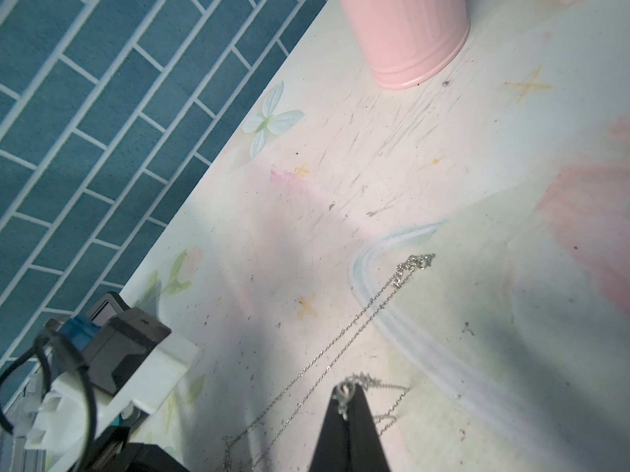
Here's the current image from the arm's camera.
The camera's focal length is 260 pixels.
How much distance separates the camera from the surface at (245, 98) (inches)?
It's roughly 17.8 inches from the lens.

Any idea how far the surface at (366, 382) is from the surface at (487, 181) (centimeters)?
Approximately 14.5 centimeters.

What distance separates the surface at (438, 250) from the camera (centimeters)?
I'd estimate 16.8 centimeters.

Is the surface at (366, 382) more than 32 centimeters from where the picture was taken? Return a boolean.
false

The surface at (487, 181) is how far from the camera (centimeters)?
Estimated at 16.5 centimeters.

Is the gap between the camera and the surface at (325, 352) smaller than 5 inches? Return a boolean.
false

